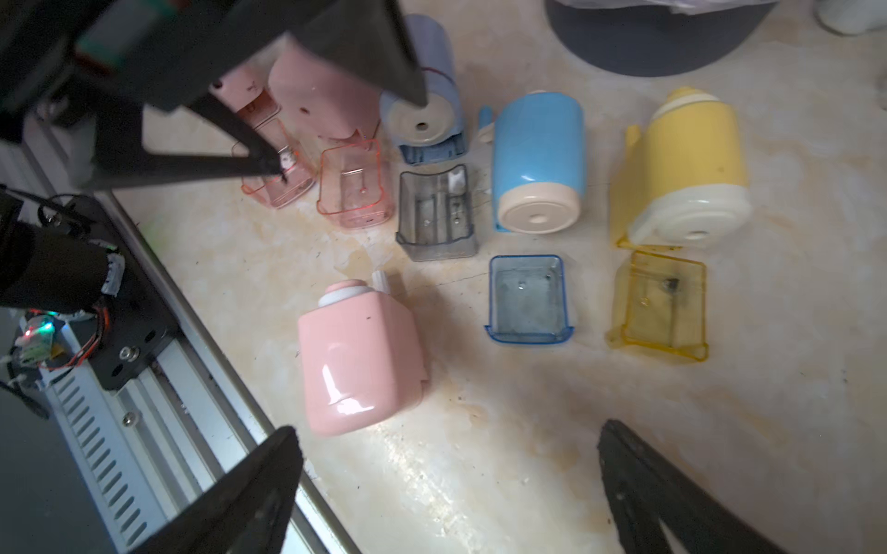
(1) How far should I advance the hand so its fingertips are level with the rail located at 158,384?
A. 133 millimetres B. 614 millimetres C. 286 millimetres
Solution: A.
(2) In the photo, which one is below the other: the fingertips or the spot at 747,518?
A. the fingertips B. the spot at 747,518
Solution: B.
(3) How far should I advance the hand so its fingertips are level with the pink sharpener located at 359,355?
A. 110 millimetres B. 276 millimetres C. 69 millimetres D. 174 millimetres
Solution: C.
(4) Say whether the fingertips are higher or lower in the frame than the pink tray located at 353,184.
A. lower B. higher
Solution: A.
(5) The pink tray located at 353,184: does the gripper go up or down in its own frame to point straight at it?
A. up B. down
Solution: A.
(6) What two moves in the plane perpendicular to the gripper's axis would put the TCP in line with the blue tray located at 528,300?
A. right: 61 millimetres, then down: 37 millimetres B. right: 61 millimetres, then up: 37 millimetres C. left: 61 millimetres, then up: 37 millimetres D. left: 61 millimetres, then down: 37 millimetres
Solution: A.
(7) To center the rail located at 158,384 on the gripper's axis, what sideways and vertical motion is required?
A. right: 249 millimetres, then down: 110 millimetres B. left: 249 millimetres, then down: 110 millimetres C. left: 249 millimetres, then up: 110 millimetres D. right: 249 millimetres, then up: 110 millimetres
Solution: B.
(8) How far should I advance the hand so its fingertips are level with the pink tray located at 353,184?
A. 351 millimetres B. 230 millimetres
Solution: B.
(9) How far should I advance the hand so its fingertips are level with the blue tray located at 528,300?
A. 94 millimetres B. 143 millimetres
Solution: B.
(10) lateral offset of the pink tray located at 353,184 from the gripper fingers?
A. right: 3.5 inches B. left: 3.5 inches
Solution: B.
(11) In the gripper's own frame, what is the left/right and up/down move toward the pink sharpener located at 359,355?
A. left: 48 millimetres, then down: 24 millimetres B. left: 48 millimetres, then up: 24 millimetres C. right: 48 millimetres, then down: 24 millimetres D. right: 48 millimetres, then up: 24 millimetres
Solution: A.
